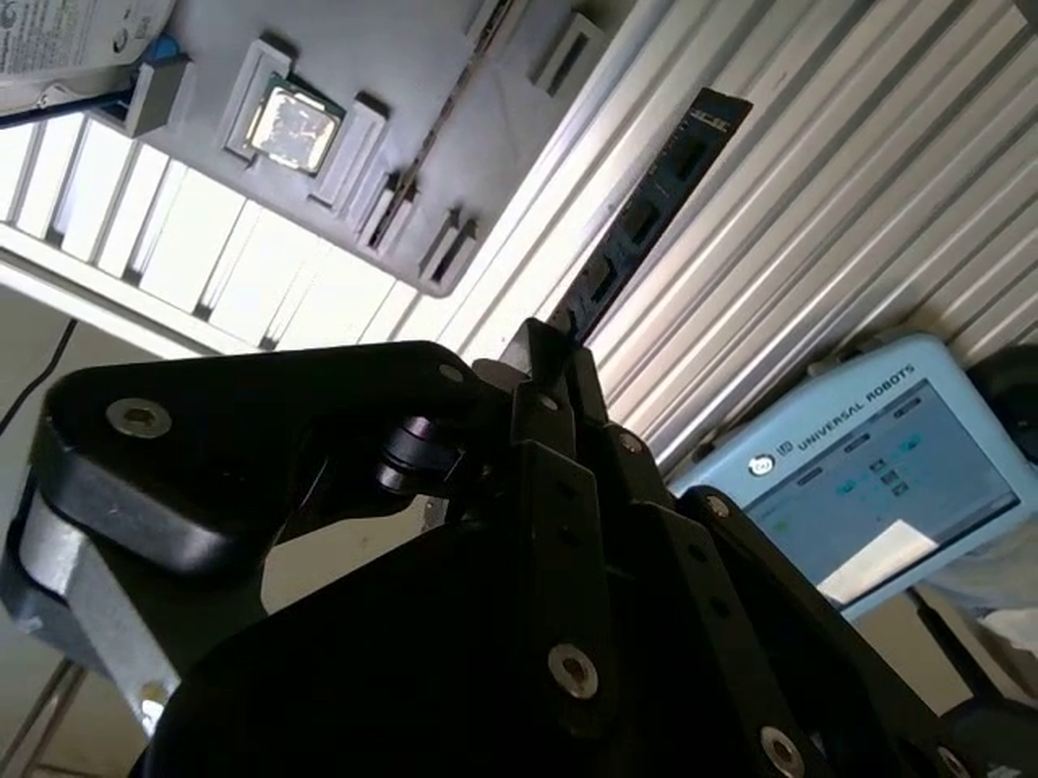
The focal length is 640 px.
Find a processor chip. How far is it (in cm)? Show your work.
Position in the image: (294, 128)
Edges: (277, 161), (309, 94)
Apparent span = √((309 - 277)² + (161 - 94)²) = 74 px
True span ≈ 3.5 cm
Distance = focal length · true span / apparent span = 640 · 3.5 / 74 = 30.3 cm
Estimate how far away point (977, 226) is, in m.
0.367
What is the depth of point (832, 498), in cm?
43.2
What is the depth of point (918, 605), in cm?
102.0
